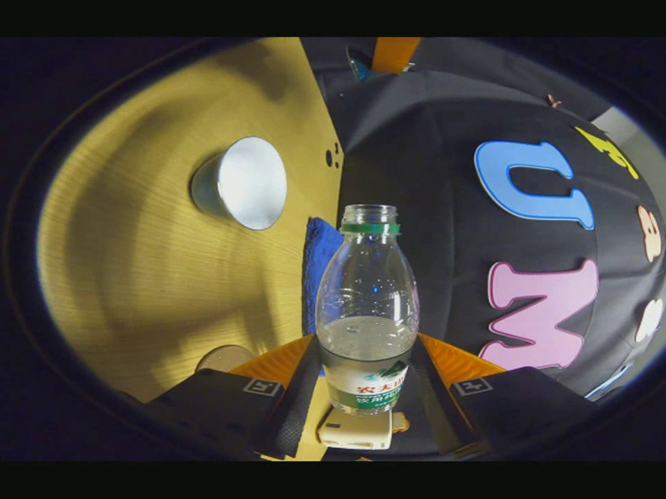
The width across the bottle works out to 6 cm.
The range from the camera to the bottle is 11 cm.
